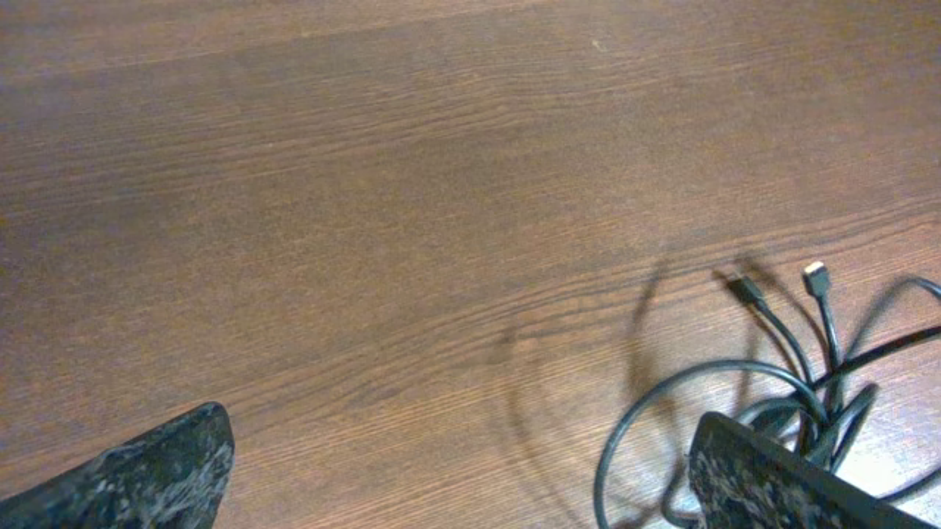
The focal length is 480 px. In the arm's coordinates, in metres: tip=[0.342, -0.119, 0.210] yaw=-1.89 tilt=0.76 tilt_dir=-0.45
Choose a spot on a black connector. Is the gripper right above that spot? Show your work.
Black connector: at (815, 272)
Spot straight below the gripper: (426, 417)
Offset right in the picture ~ 0.297 m
Offset up in the picture ~ 0.109 m
Picture right, in the arm's axes = (cos(yaw), sin(yaw)) = (cos(-1.89), sin(-1.89)) = (-0.314, -0.949)
Picture up, in the arm's axes = (-sin(yaw), cos(yaw)) = (0.949, -0.314)
Move = offset right * picture right + offset up * picture up = 0.297 * (-0.314, -0.949) + 0.109 * (0.949, -0.314) = (0.010, -0.316) m
New position = tip + move = (0.342, -0.119) + (0.010, -0.316) = (0.352, -0.435) m
Length of the move = sqrt(0.010**2 + (-0.316)**2) = 0.316 m
Lined up (within 0.02 m)? 0.316 >= 0.02, so no
